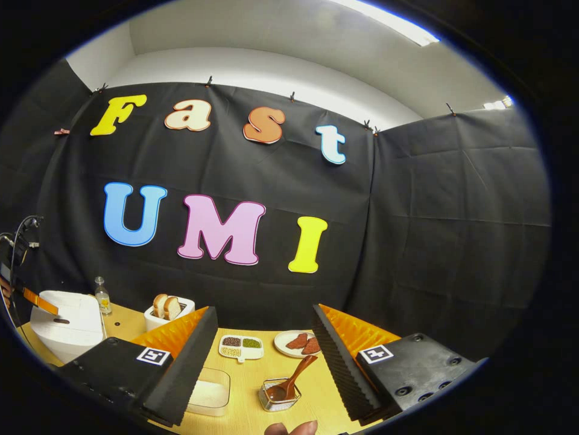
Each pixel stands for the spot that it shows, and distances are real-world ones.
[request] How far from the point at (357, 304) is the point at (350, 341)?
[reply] 41.5 inches.
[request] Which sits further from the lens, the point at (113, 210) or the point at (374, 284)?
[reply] The point at (374, 284).
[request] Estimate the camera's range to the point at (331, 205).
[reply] 38.7 inches.
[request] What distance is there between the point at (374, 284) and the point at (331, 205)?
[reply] 21.3 inches.
